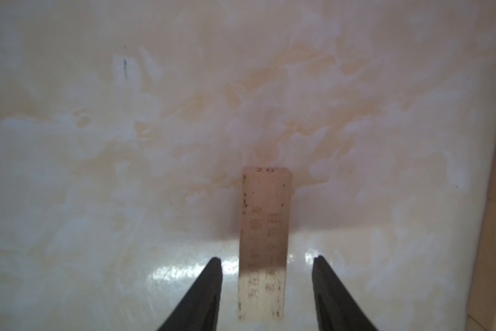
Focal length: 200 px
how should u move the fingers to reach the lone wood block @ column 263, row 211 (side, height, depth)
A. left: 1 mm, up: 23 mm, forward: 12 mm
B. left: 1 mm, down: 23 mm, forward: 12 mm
A

